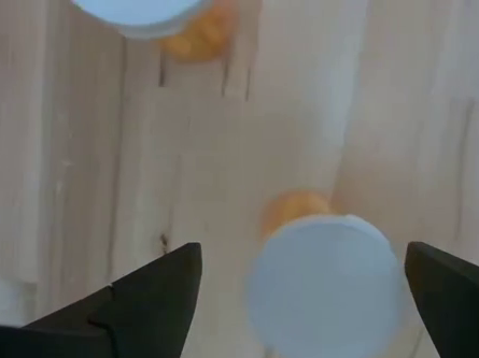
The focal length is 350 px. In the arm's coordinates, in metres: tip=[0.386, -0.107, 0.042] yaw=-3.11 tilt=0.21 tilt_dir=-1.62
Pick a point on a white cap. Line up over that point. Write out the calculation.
White cap: at (326, 288)
Where the gripper would land: (304, 255)
Offset right in the picture ≈ 0.005 m
Offset up in the picture ≈ -0.005 m
Picture right, in the arm's axes = (cos(yaw), sin(yaw)) = (cos(-3.11), sin(-3.11)) = (-1.000, -0.032)
Picture up, in the arm's axes = (-sin(yaw), cos(yaw)) = (0.032, -1.000)
Move = offset right × picture right + offset up × picture up = 0.005 × (-1.000, -0.032) + (-0.005) × (0.032, -1.000) = (-0.005, 0.005) m
Target = tip + move = (0.386, -0.107) + (-0.005, 0.005) = (0.381, -0.102) m
Length of the move = √((-0.005)² + 0.005²) = 0.007 m
Already lined up (within 0.02 m)? 0.007 < 0.02, so yes
